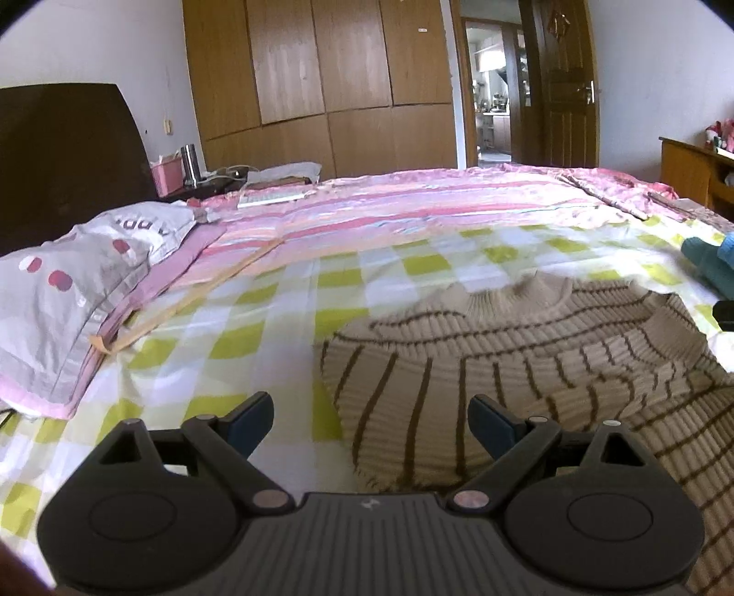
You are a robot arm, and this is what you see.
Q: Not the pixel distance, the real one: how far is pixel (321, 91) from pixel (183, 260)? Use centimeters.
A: Approximately 177.6 centimeters.
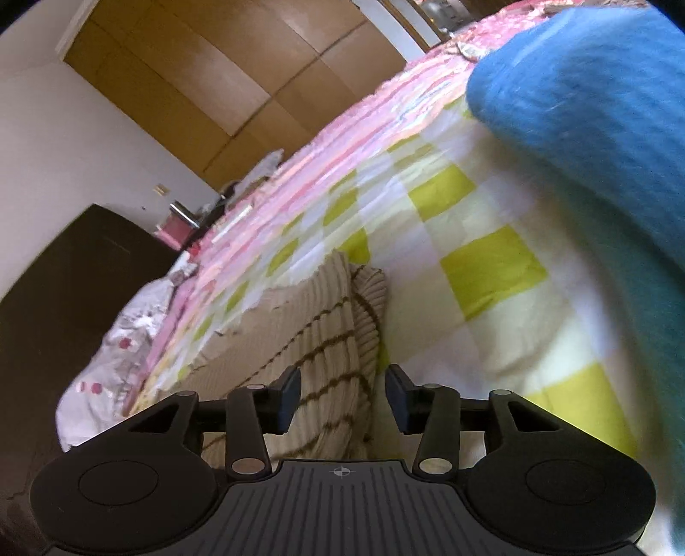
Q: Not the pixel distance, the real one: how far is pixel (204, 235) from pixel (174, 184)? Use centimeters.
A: Approximately 87.8 centimeters.
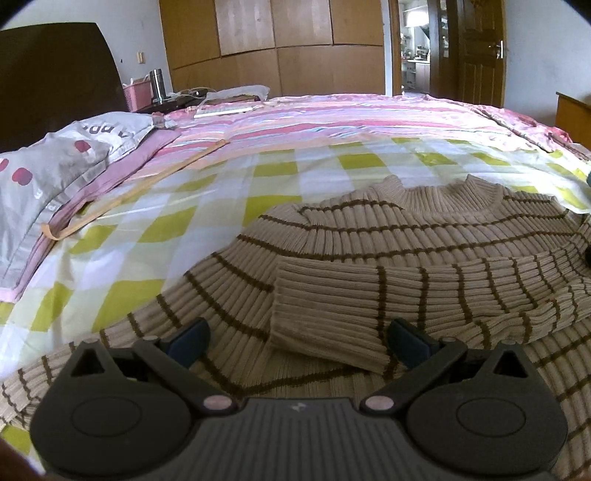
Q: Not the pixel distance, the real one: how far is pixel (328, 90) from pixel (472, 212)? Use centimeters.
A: Approximately 206.1 centimeters.
